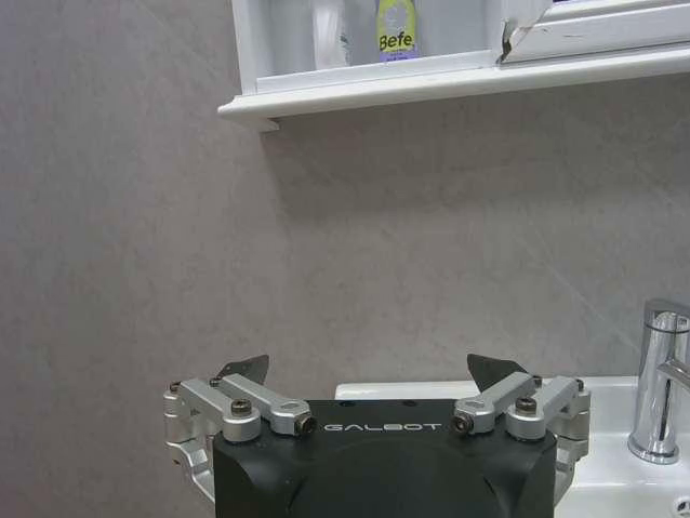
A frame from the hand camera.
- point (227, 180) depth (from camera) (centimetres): 59.4
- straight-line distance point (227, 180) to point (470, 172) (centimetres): 33.0
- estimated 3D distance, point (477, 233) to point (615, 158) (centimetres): 18.8
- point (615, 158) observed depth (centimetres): 52.0
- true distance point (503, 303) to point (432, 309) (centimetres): 9.5
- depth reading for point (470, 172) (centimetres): 54.6
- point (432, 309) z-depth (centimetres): 58.4
